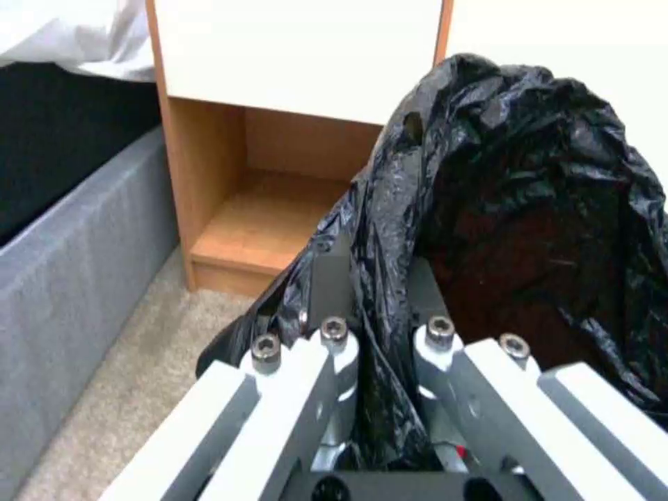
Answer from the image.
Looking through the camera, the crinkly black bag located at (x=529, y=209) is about eighteen centimetres away.
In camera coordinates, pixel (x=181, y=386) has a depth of fifty centimetres.
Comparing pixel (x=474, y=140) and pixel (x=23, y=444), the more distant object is pixel (x=23, y=444).
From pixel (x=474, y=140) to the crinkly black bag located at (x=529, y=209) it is six centimetres.
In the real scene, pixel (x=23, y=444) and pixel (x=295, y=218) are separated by forty-eight centimetres, point to point.
